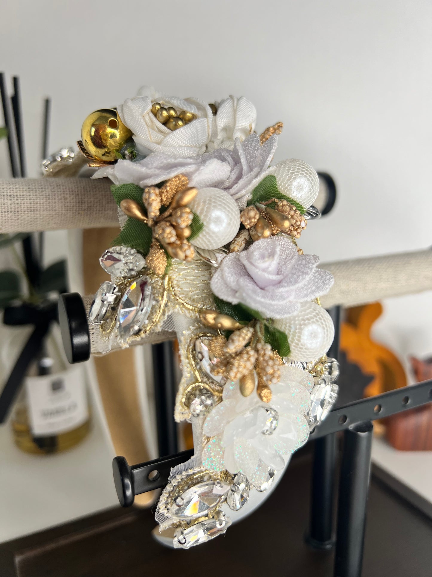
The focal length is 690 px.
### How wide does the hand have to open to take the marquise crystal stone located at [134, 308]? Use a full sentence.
A gripper closing on the marquise crystal stone located at [134, 308] needs an opening of about 9mm.

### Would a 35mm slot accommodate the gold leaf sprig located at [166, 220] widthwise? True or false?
True

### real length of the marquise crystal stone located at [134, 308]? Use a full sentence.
The real-world length of the marquise crystal stone located at [134, 308] comes to approximately 20mm.

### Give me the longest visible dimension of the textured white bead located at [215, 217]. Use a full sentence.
End to end, the textured white bead located at [215, 217] spans about 17mm.

